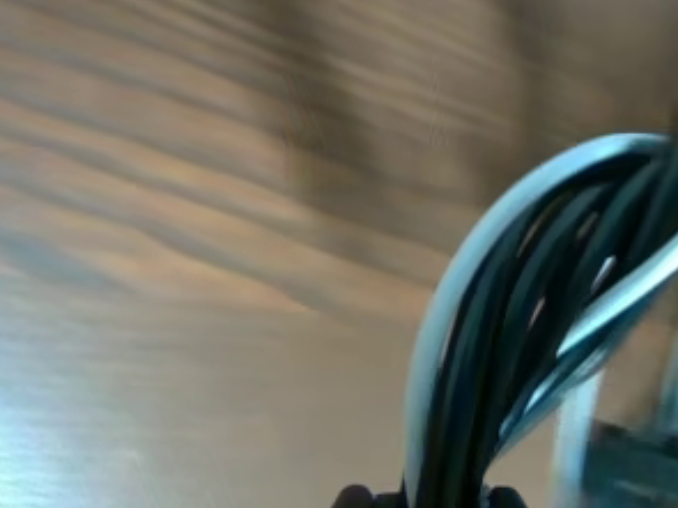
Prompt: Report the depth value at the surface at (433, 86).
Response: 0.282 meters

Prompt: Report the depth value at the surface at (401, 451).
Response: 0.302 meters

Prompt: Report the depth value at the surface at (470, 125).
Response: 0.291 meters

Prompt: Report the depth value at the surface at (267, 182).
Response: 0.260 meters

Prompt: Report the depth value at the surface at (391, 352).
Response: 0.292 meters

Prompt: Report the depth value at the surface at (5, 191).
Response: 0.226 meters

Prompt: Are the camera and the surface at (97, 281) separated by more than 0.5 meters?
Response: no

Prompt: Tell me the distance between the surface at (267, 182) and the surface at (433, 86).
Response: 0.075 meters

